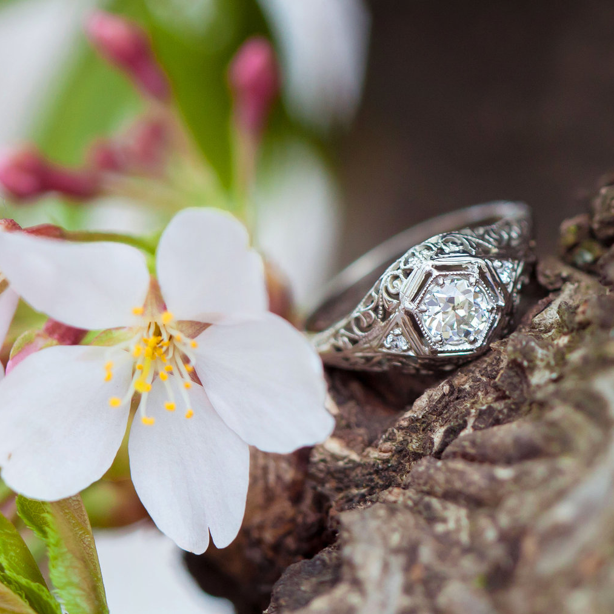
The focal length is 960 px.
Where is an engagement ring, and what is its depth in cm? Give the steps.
Position in the image: (427, 293)
Opposite edges: (318, 353), (527, 238)
Size in pixels = sqrt((527 - 318)^2 + (353 - 238)^2) = 239 px
Physical size ≈ 1.8 cm
Depth = focal length * physical size / size in pixels = 960 * 1.8 / 239 = 7.2 cm
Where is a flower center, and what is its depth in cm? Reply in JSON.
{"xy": [157, 367], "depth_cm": 6.7}
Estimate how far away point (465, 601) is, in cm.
5.3
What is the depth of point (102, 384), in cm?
6.5
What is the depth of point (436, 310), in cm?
6.9
